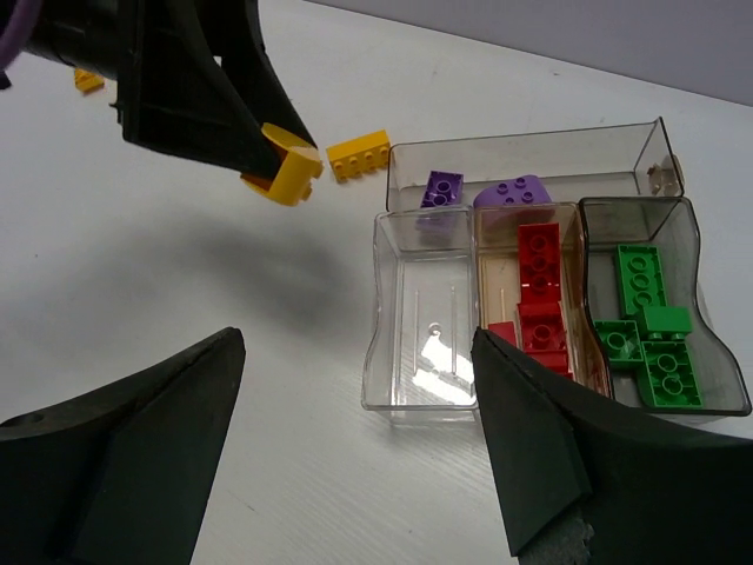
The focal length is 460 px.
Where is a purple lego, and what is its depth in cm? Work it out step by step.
Location: (445, 185)
Edge pixels: (426, 189), (460, 192)
Span in the image = √((460 - 426)² + (192 - 189)²) = 34 px
Real span ≈ 3.2 cm
Depth = focal length × real span / span in the image = 460 × 3.2 / 34 = 43.3 cm
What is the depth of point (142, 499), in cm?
8.6
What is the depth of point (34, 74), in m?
0.690
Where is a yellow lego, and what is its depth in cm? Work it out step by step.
Location: (365, 153)
Edge pixels: (355, 138), (366, 171)
Span in the image = √((366 - 355)² + (171 - 138)²) = 35 px
Real span ≈ 3.4 cm
Depth = focal length × real span / span in the image = 460 × 3.4 / 35 = 44.7 cm
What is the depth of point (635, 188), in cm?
41.9
